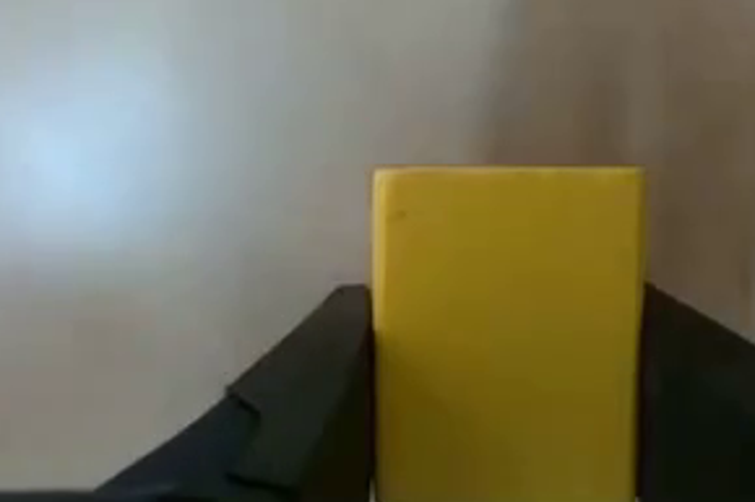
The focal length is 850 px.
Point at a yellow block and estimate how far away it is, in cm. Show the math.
Location: (506, 243)
Edge pixels: (376, 338), (636, 338)
Size in the image = 636 − 376 = 260 px
Real size ≈ 2.8 cm
Distance from the camera = focal length × real size / size in the image = 850 × 2.8 / 260 = 9.2 cm
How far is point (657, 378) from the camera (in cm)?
8.7
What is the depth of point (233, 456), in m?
0.064
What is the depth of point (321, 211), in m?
0.119
